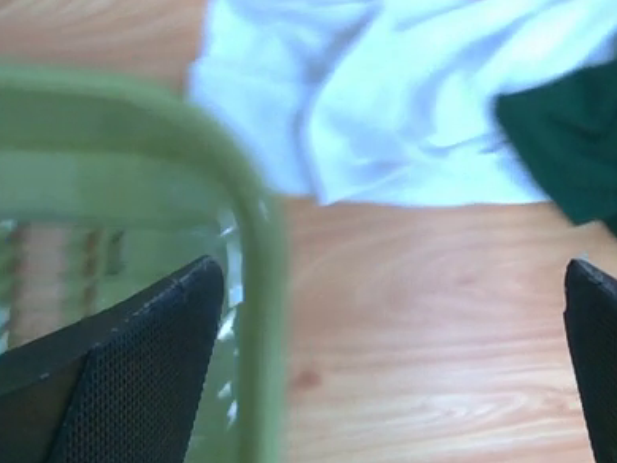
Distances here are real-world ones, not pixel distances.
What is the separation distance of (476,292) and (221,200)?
0.611 ft

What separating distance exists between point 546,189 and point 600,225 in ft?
0.261

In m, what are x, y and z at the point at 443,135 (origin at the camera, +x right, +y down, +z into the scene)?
(0.088, -0.063, 0.395)

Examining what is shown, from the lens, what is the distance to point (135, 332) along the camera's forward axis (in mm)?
105

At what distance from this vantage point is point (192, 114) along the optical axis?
0.813ft

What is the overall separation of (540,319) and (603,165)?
123 mm

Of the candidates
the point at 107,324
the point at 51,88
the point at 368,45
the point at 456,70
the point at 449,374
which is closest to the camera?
the point at 107,324

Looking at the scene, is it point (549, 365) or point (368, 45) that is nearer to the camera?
point (368, 45)

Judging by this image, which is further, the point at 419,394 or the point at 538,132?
the point at 419,394

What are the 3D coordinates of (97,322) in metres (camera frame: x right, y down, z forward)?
(-0.034, 0.015, 0.109)

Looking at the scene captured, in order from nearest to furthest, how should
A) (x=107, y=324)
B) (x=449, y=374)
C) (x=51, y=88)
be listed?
(x=107, y=324)
(x=51, y=88)
(x=449, y=374)

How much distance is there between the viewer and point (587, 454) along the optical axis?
0.439 meters

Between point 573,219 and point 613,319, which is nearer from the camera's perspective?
point 613,319

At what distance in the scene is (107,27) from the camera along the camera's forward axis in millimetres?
408

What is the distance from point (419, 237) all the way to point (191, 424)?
1.026 feet

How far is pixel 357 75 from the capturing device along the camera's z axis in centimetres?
37.4

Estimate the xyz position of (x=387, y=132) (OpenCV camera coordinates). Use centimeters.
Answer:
(5.0, -6.2, 37.9)

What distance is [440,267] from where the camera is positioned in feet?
1.403

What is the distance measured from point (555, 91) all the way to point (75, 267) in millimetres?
317

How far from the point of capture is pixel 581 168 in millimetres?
374

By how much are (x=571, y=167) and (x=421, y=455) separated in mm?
222

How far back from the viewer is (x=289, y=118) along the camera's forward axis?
40.4 centimetres

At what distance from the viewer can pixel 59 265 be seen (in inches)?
15.44
